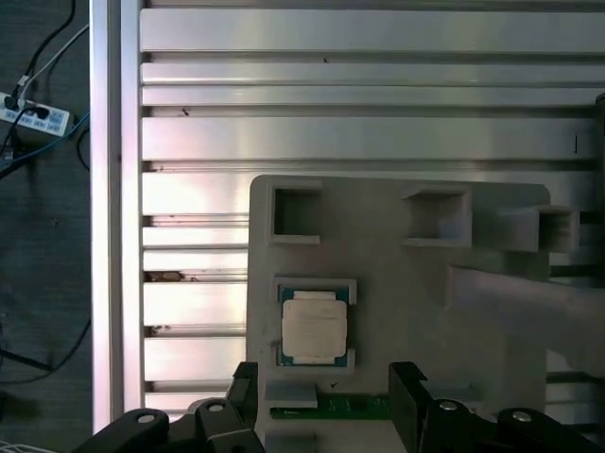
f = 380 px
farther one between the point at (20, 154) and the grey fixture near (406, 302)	the point at (20, 154)
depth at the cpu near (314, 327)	24.9 centimeters
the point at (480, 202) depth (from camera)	26.7 centimeters
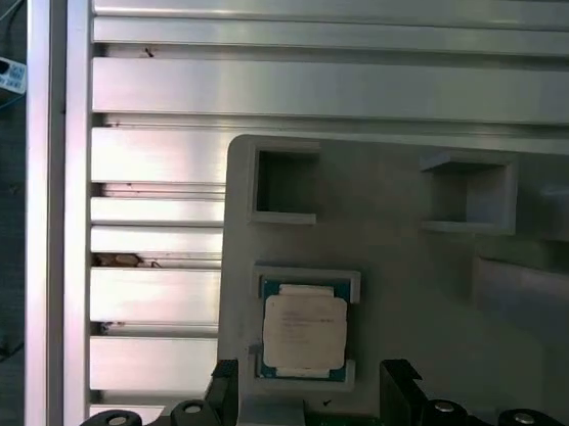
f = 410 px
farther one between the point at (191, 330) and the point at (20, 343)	the point at (20, 343)
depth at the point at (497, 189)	19.4 centimeters
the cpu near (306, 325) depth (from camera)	21.0 centimeters
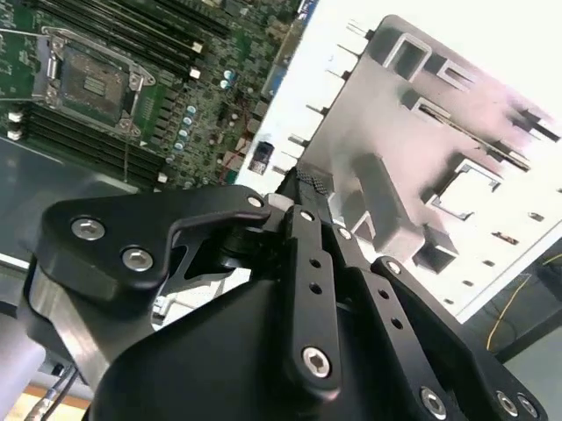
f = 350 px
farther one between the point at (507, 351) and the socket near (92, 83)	the point at (507, 351)
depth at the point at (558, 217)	40.5 centimeters
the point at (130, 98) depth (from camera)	33.2 centimeters
